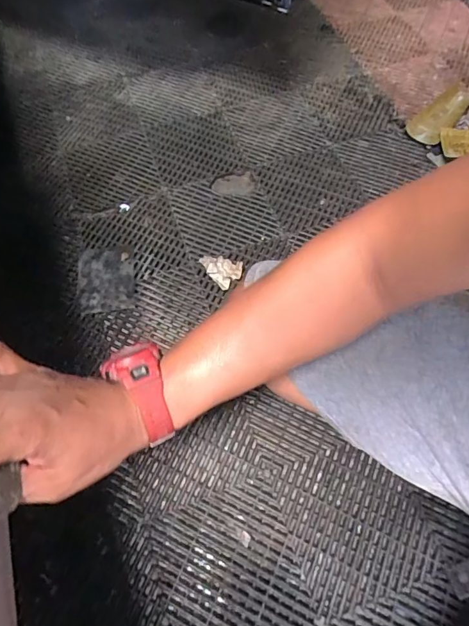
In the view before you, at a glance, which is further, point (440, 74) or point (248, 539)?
point (440, 74)

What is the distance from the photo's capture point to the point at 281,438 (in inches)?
29.42

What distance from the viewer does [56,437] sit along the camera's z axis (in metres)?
0.300

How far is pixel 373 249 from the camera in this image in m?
0.317

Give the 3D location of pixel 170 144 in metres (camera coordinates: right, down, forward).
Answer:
(-0.151, -0.400, 0.992)

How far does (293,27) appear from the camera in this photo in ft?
3.685

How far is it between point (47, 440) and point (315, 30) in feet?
4.108

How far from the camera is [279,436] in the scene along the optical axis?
2.458 feet

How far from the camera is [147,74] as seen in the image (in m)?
1.091

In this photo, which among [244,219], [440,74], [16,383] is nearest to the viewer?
[16,383]

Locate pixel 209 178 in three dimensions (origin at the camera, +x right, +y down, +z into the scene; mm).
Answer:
(-56, -307, 962)

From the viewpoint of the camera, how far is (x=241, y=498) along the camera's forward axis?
713 mm

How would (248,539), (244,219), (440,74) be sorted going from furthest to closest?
(440,74) > (244,219) > (248,539)

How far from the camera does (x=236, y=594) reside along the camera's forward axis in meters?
0.667

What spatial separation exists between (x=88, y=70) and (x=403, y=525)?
4.043 feet

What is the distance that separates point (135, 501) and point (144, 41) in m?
1.145

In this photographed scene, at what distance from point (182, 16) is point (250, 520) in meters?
1.201

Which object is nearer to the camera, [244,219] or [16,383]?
[16,383]

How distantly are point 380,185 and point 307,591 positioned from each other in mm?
768

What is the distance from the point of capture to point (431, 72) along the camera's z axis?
1.070m

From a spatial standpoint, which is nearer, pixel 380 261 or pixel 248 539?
pixel 380 261

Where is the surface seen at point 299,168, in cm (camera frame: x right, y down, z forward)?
(15.0, -33.4, 97.4)

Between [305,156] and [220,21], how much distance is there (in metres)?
0.476
